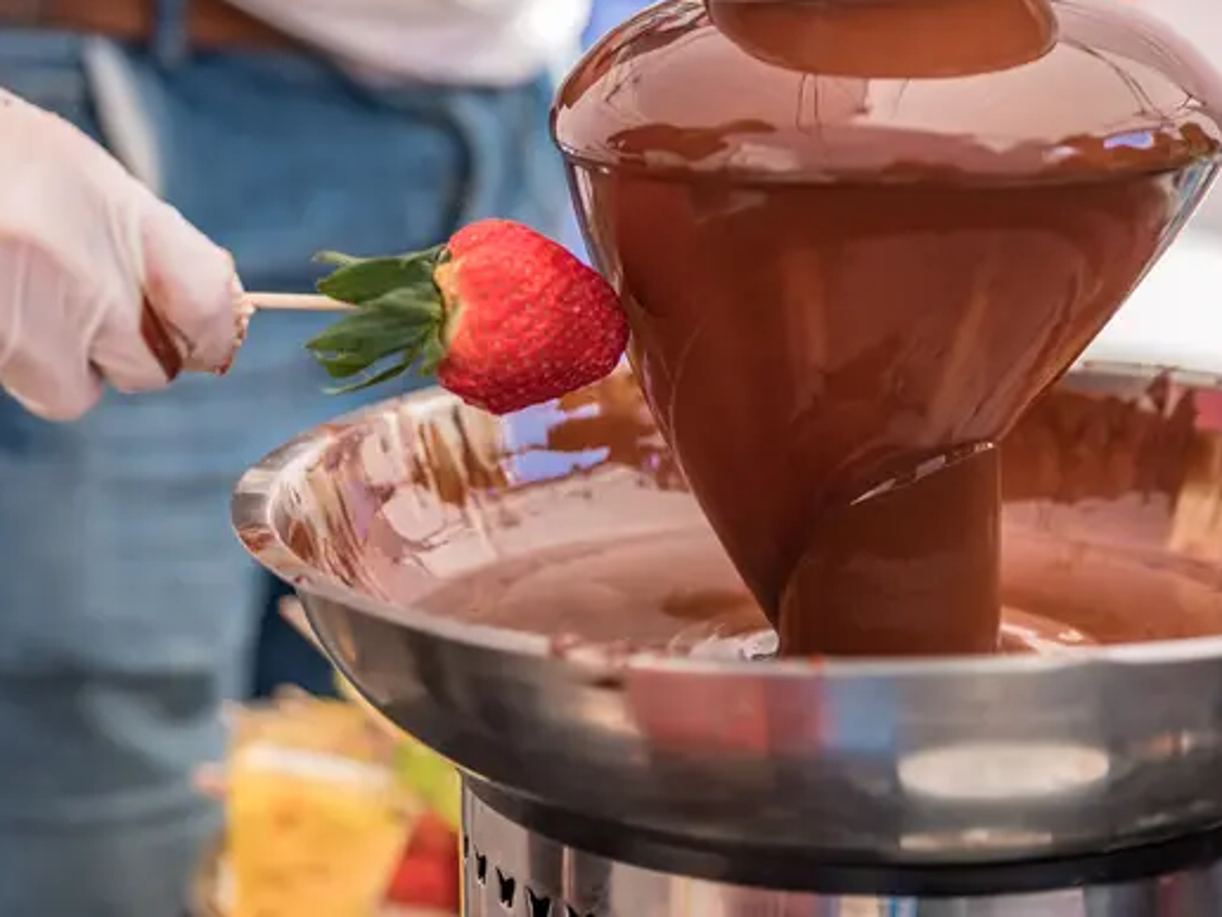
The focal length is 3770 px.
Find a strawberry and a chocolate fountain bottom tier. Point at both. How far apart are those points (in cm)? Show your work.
Strawberry: at (474, 318), depth ≈ 92.3 cm
Chocolate fountain bottom tier: at (865, 363), depth ≈ 87.9 cm
Gap across the image ≈ 9.2 cm
Depth gap = 92.3 − 87.9 = 4.4 cm
Straight-line distance = √(gap across the image² + depth gap²) = √(9.2² + 4.4²) = 10.2 cm
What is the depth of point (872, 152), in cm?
85.1
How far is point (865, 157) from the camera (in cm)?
85.1
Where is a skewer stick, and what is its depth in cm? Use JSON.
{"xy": [292, 302], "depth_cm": 96.1}
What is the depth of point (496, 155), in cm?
172.4
